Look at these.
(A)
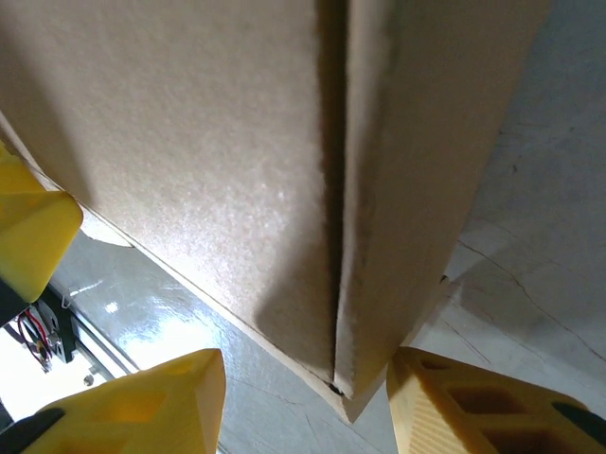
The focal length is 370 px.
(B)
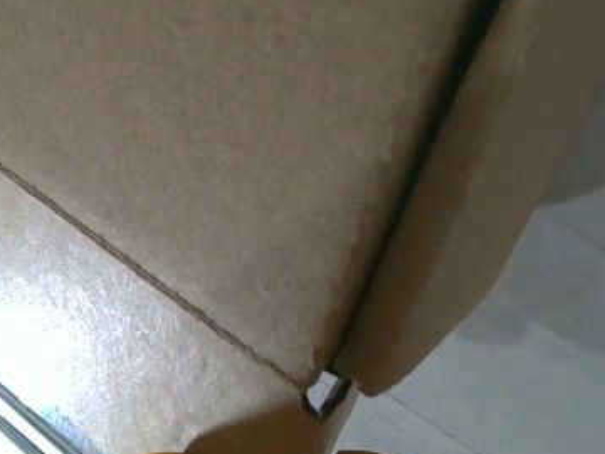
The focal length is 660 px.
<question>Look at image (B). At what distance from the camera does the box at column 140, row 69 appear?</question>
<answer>65 mm from the camera.</answer>
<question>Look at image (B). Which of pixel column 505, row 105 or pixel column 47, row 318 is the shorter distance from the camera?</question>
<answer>Looks like pixel column 505, row 105.</answer>
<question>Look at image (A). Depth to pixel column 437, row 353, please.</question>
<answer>Pixel column 437, row 353 sits about 113 mm away.</answer>
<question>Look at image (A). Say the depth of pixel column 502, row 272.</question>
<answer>Approximately 94 mm.</answer>
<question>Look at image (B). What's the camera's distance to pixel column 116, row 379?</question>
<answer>Depth: 90 mm.</answer>
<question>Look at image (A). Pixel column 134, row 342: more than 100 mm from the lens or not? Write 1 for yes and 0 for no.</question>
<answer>1</answer>
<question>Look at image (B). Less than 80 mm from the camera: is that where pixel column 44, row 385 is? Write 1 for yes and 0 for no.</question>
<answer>0</answer>
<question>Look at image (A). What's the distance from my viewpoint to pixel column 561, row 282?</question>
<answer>Depth: 87 mm.</answer>
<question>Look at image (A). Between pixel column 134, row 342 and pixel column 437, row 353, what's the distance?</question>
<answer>Close to 211 mm.</answer>
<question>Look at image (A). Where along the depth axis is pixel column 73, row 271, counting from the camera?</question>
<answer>Estimated at 279 mm.</answer>
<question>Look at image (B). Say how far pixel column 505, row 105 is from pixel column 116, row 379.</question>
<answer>Just about 64 mm.</answer>
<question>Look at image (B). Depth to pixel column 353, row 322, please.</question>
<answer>Close to 65 mm.</answer>
